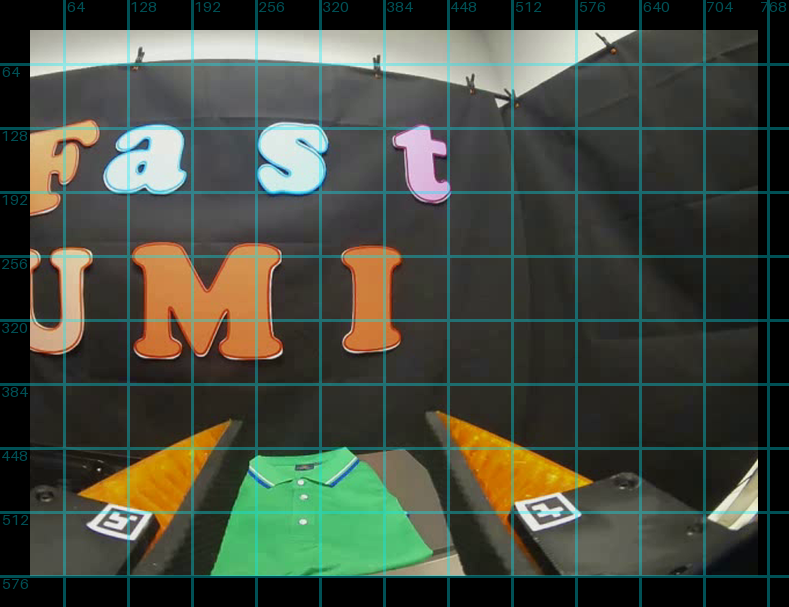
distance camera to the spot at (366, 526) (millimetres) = 353
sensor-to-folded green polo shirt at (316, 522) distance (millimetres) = 354
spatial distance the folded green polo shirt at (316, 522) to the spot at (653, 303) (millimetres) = 987
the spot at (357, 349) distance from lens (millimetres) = 994
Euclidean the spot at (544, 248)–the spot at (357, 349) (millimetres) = 725
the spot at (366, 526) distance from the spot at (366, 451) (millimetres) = 676
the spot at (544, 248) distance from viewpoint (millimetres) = 1203
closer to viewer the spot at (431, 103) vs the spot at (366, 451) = spot at (366, 451)
